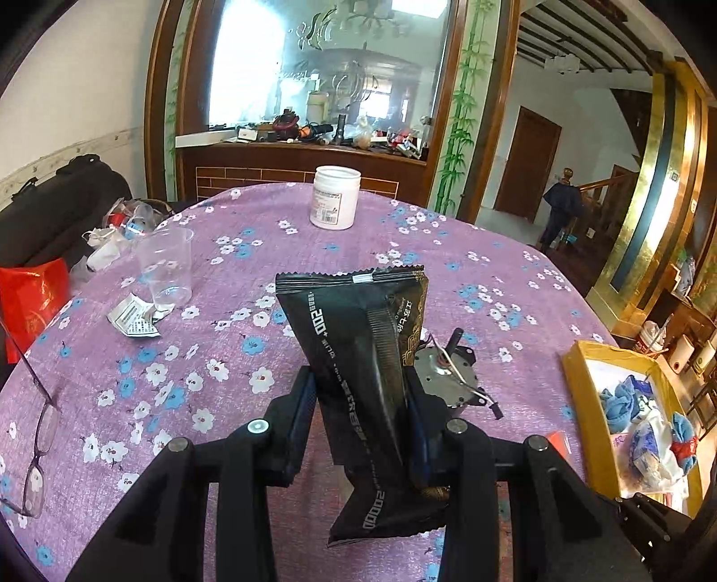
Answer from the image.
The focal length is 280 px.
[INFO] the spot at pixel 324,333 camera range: 0.103 m
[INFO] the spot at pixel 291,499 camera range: 0.145 m
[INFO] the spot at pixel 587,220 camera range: 2.472 m
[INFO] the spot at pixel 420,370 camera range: 0.191 m
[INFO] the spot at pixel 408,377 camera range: 0.103 m
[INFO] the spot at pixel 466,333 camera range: 0.313 m
